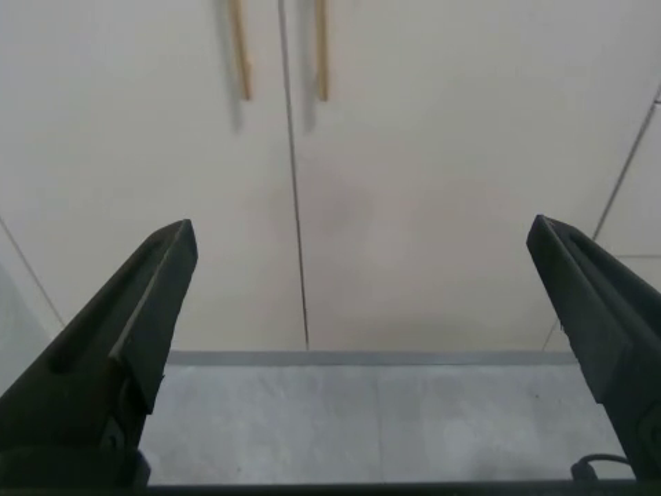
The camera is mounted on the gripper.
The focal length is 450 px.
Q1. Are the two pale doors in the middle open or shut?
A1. Shut

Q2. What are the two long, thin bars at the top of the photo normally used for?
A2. Pulling the doors open

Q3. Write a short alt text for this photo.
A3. A gripper with two dark fingers faces pale cabinet doors with long handles above a grey floor.

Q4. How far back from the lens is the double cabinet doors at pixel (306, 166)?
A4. around 21 inches

